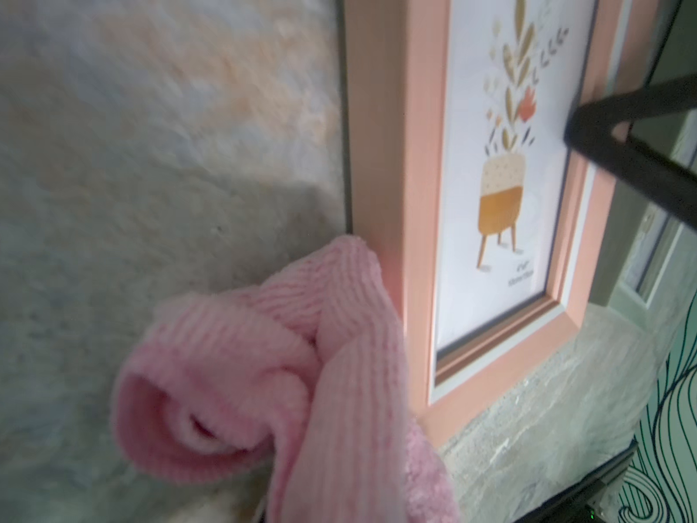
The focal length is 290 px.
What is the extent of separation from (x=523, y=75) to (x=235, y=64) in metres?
0.10

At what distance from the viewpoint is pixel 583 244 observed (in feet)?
0.49

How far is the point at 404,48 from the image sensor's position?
0.230 feet

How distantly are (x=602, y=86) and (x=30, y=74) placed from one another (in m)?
0.17

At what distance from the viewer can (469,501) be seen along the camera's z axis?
199 mm

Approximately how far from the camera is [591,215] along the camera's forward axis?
14.5 cm

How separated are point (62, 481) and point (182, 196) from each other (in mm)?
68

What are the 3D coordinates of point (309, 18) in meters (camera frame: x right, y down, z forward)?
(-0.010, -0.055, 0.070)

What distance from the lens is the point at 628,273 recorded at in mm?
238

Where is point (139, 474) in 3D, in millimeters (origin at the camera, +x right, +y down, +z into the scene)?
(-55, 53, 72)

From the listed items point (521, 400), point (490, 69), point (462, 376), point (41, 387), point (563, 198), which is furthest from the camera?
point (521, 400)

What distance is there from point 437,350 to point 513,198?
0.06 metres

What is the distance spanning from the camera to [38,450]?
0.188 feet

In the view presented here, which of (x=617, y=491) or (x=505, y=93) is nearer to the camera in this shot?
(x=505, y=93)

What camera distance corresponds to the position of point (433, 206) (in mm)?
87

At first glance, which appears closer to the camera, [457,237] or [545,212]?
[457,237]

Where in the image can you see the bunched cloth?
[272,361]

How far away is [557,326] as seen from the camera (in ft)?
0.51
